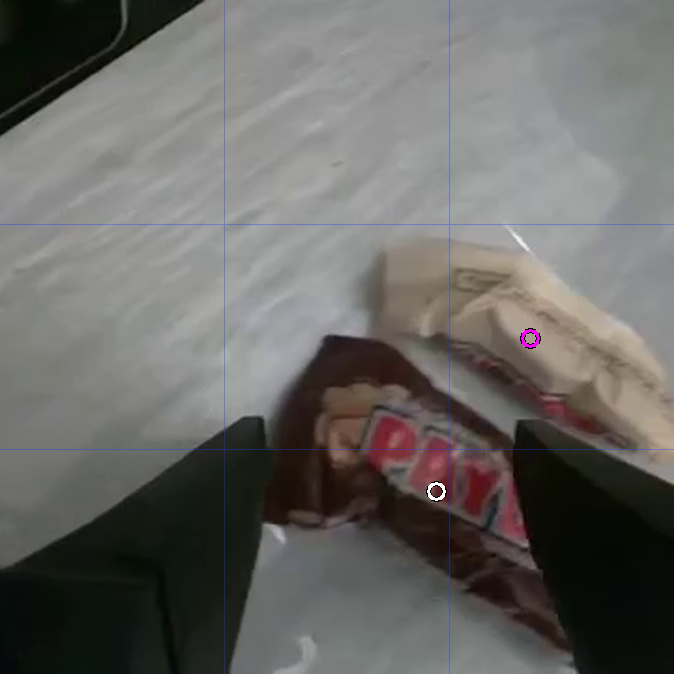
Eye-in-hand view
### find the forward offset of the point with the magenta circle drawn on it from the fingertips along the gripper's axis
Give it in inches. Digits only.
1.0

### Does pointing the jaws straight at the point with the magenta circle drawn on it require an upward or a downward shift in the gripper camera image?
up

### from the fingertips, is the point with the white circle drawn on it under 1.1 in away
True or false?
true

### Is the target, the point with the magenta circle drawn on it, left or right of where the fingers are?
right

